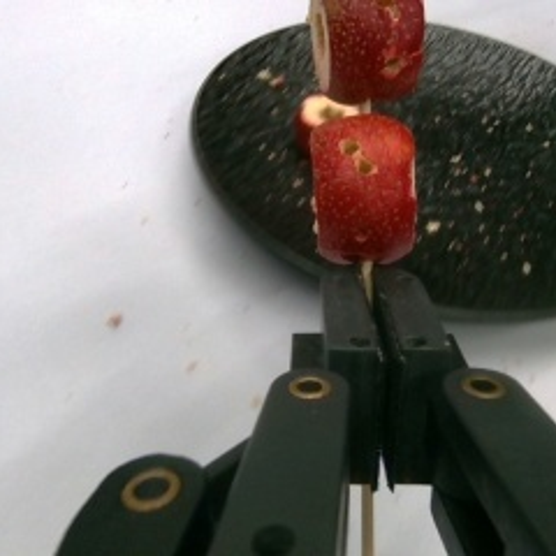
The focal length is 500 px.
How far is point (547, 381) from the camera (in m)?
0.172
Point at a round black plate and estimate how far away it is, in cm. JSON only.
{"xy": [545, 202], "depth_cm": 21.7}
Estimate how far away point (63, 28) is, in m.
0.288
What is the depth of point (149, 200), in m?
0.208
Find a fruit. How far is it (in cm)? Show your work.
Pixel: (364, 202)
Endpoints: (361, 114), (367, 260)
Size in pixels = √((367 − 361)² + (260 − 114)²) = 146 px
Physical size ≈ 2.4 cm
Depth = focal length × physical size / size in pixels = 500 × 2.4 / 146 = 8.2 cm
